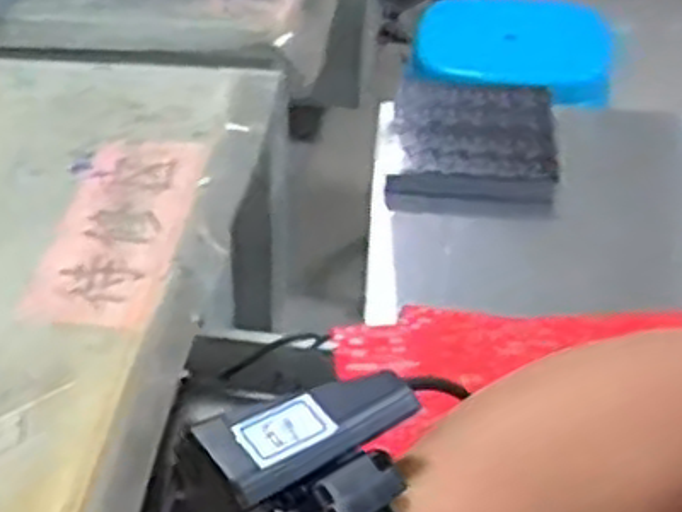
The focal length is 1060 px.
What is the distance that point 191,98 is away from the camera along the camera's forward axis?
2.539ft

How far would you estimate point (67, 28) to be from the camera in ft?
2.997

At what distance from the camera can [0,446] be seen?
525 millimetres

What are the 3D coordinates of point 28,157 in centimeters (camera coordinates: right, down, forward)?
(-22.5, -7.1, 74.3)

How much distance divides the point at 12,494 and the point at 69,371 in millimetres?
81

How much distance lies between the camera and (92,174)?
0.729m

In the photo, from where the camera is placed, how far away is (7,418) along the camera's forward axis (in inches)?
21.15

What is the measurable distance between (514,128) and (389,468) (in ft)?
2.213

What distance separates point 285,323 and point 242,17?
85.5cm

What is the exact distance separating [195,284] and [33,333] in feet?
0.374

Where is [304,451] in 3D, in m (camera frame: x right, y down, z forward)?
(-0.011, 0.055, 0.299)

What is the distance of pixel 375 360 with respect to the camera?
73.9 centimetres

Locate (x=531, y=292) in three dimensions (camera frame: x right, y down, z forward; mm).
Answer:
(164, 33, 971)

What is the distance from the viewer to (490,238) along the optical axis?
92.1 centimetres

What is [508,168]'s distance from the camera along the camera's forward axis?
3.024 ft

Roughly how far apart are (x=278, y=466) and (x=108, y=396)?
0.281 metres

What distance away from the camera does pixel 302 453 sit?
0.299 m

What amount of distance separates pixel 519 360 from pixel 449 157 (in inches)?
9.45
